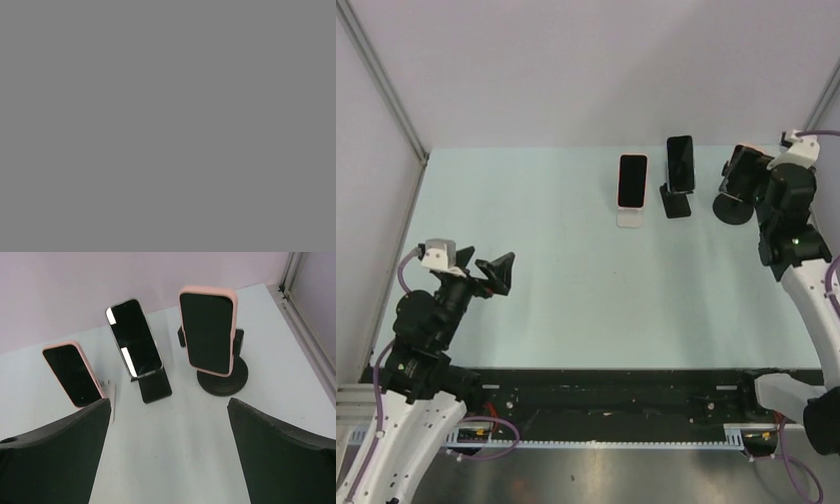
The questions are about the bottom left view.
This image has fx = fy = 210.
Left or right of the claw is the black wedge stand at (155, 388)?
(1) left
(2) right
(1) left
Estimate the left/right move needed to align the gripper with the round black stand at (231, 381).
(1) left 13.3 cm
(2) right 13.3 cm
(2) right 13.3 cm
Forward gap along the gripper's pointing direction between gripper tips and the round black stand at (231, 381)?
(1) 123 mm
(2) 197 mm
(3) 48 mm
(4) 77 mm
(2) 197 mm
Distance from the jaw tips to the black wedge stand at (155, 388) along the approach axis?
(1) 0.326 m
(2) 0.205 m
(2) 0.205 m
